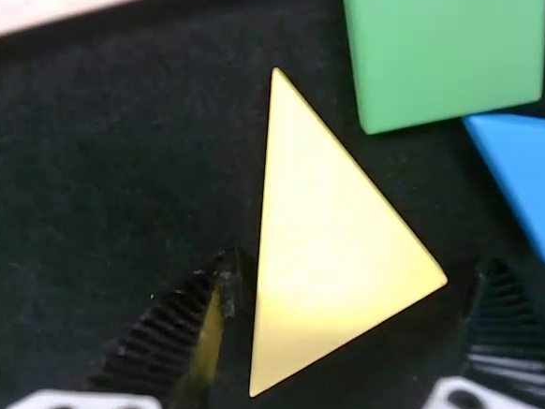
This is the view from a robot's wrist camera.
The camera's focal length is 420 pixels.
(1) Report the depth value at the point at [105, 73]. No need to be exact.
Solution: about 10 centimeters
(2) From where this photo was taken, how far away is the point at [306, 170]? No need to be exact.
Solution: about 11 centimeters
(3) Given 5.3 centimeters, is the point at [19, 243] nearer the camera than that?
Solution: no
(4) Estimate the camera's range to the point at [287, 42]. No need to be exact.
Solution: about 9 centimeters
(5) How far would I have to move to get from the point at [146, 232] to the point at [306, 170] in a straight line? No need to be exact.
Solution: about 5 centimeters
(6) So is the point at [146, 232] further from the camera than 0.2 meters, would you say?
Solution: no
